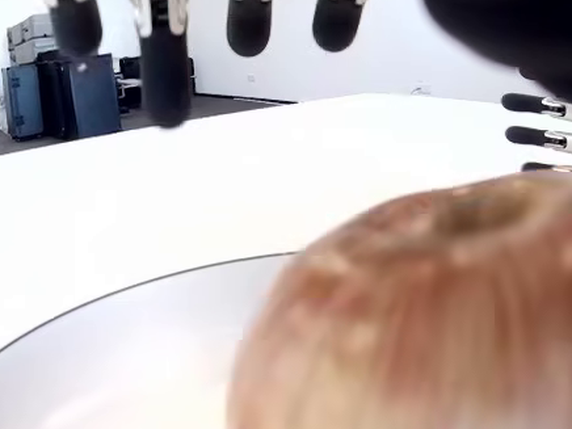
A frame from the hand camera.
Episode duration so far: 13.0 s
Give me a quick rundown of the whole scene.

A large, blurry, round brownish-pink object that looks like an onion fills the lower right, next to a pale round dish with a thin dark rim on a white table. Black-tipped robot fingers hang in from the top and right edges. Behind the table there's a white wall, a dark floor and some dark blue and black cases at the left.

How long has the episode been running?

The episode has been running for 13.0 s.

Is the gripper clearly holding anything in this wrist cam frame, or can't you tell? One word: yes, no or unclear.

Unclear

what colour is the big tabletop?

White

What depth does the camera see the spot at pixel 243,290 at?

17.0 cm.

